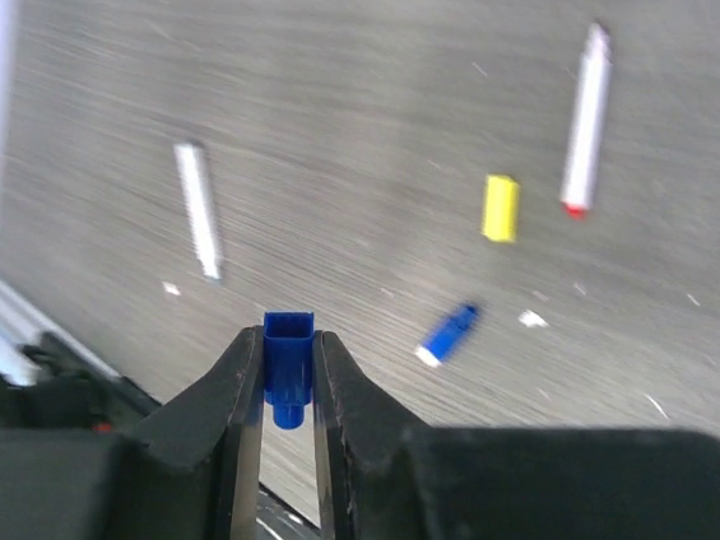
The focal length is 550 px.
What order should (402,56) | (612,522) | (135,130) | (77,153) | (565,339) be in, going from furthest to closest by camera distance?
1. (77,153)
2. (135,130)
3. (402,56)
4. (565,339)
5. (612,522)

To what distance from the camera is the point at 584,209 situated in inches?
10.60

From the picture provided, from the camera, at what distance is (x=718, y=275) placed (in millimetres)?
248

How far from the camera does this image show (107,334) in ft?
1.586

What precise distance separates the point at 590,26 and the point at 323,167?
160mm

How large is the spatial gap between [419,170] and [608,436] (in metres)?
0.286

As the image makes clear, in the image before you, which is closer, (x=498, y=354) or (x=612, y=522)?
(x=612, y=522)

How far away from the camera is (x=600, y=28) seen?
0.263 meters

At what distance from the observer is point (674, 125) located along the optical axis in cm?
25.1

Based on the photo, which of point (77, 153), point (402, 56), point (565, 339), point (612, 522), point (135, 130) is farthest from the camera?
point (77, 153)

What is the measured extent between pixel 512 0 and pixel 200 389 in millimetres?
262

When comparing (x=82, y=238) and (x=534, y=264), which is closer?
(x=534, y=264)

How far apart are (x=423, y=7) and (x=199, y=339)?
277 mm

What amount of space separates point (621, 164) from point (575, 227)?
3.3cm

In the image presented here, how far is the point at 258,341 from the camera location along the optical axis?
0.127 m

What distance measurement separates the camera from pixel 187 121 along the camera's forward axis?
40.7 centimetres

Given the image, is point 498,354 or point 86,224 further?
point 86,224

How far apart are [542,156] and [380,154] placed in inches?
3.55

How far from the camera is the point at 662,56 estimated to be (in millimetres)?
252

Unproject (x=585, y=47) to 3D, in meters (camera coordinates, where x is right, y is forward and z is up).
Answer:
(0.103, 0.266, 0.103)

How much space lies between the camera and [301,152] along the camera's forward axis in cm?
35.5

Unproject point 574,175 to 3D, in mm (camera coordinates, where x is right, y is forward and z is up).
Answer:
(98, 267, 44)

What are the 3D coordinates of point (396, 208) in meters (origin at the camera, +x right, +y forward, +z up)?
(0.020, 0.322, 0.035)
